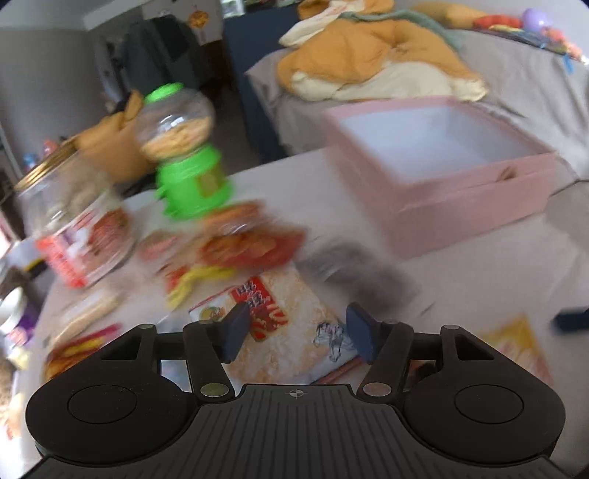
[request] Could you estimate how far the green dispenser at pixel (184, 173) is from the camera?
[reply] roughly 27.8 centimetres
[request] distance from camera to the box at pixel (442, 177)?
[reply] roughly 16.5 centimetres
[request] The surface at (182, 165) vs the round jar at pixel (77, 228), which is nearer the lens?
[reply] the round jar at pixel (77, 228)
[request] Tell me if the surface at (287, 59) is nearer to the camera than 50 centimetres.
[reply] nope
